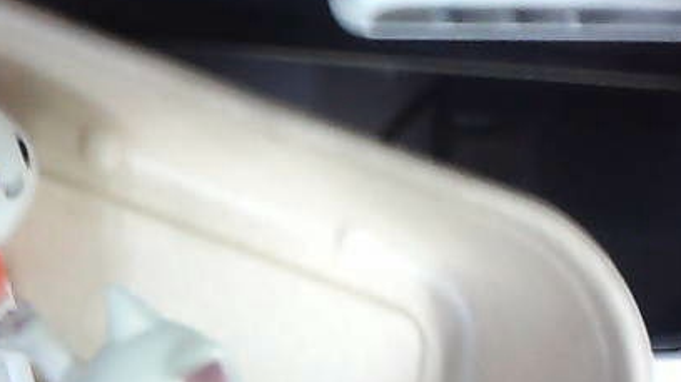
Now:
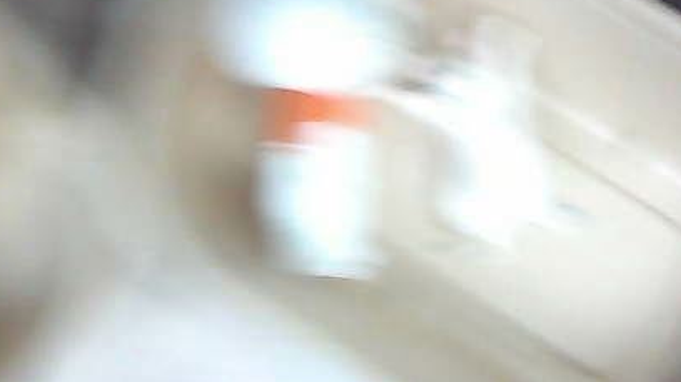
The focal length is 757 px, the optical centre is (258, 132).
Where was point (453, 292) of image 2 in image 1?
out of view
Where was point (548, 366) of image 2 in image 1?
out of view
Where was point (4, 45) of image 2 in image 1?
out of view
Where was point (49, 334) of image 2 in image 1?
out of view
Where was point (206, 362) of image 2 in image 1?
out of view
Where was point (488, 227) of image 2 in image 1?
hidden
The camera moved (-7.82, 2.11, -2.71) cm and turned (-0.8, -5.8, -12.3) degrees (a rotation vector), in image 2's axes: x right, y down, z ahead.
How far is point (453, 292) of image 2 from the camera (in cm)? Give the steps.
Match in image 1: out of view, so can't triangulate
Depth by eye ~ 22.3 cm
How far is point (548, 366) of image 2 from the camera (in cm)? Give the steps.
Match in image 1: out of view, so can't triangulate
Depth by eye ~ 21.9 cm
